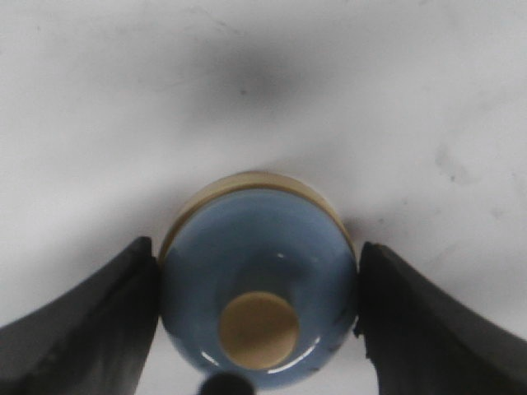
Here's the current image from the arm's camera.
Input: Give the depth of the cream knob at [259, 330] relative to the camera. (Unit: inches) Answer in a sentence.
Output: In this image, the depth of the cream knob at [259, 330] is roughly 3.7 in.
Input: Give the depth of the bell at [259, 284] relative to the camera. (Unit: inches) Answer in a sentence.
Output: In this image, the depth of the bell at [259, 284] is roughly 3.9 in.
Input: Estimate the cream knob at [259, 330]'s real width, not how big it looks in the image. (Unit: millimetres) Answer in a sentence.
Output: The cream knob at [259, 330] is roughly 18 mm across.
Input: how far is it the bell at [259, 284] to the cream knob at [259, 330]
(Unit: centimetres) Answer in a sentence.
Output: Measured in 3D, the distance from the bell at [259, 284] to the cream knob at [259, 330] is 1.0 cm.
